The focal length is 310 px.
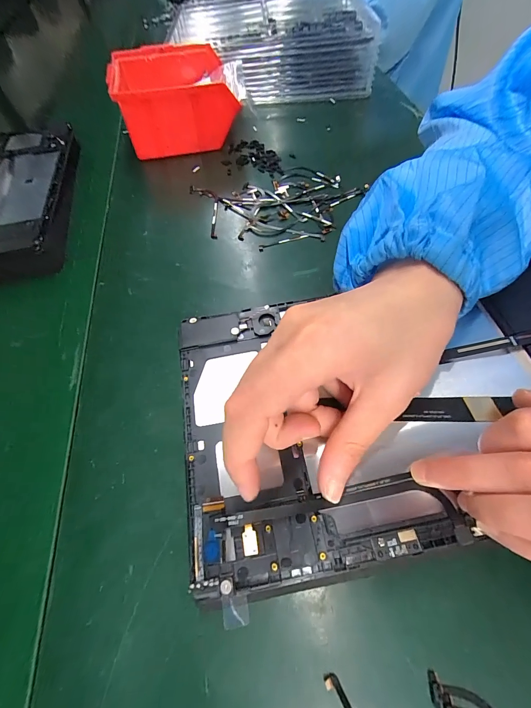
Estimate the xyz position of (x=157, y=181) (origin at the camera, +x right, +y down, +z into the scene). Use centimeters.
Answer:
(-12.0, -19.2, 34.3)

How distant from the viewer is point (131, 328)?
0.239 metres

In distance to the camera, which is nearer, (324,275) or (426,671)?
(426,671)

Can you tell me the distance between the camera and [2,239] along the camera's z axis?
0.269 metres

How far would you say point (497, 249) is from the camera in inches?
6.20

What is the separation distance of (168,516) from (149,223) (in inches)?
10.43

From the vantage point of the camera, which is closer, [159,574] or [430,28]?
[159,574]

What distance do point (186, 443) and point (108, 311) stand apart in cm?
14.5

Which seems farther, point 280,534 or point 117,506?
point 117,506

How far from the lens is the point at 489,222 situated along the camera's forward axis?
0.497ft

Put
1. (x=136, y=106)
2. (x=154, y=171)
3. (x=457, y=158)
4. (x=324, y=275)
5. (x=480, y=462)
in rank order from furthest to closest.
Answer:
(x=154, y=171) > (x=136, y=106) > (x=324, y=275) > (x=457, y=158) > (x=480, y=462)

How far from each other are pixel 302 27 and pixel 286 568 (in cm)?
56.5

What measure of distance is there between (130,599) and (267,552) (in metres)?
0.076

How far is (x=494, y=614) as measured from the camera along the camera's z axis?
0.143 metres

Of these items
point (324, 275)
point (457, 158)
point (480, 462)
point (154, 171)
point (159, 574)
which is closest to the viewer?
point (480, 462)

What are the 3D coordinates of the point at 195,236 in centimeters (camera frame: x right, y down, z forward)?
(-6.7, -11.4, 29.7)

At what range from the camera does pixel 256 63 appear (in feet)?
1.249

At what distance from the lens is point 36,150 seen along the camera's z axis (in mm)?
347

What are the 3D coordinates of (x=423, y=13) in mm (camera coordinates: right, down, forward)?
(276, -592, 537)

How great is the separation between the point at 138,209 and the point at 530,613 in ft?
1.333

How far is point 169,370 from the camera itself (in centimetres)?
21.7

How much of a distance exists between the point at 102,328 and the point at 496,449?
0.260m

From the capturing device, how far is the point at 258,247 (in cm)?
28.0
